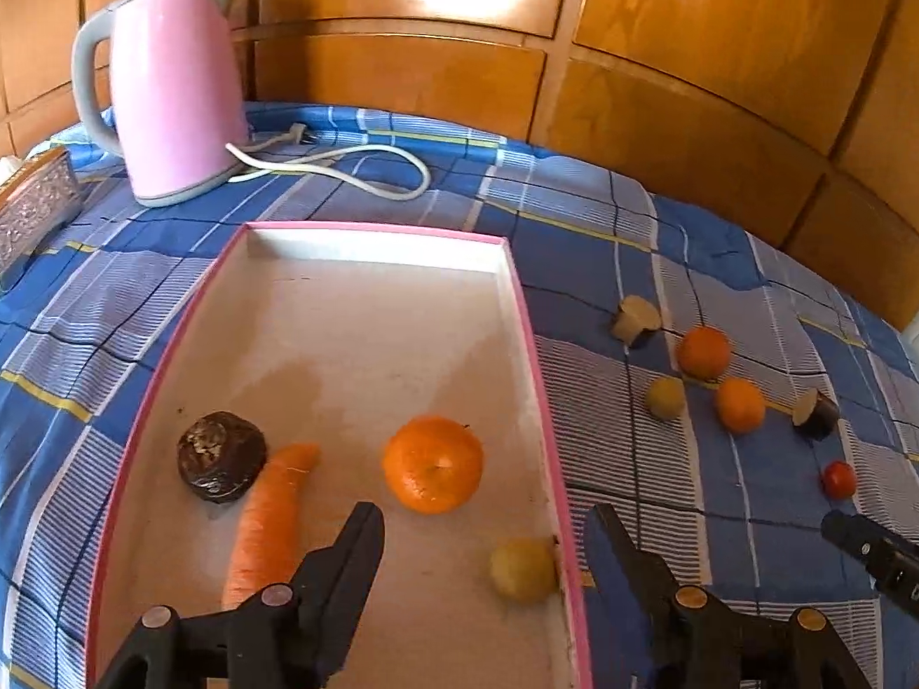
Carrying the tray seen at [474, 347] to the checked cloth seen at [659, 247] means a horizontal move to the right in the frame.
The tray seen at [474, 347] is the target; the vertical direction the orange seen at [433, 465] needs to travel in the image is up.
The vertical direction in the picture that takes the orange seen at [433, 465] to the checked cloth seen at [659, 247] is up.
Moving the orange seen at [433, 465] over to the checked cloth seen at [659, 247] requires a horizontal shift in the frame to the right.
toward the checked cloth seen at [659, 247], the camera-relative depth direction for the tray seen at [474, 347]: farther
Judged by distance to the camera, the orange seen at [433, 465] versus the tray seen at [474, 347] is closer.
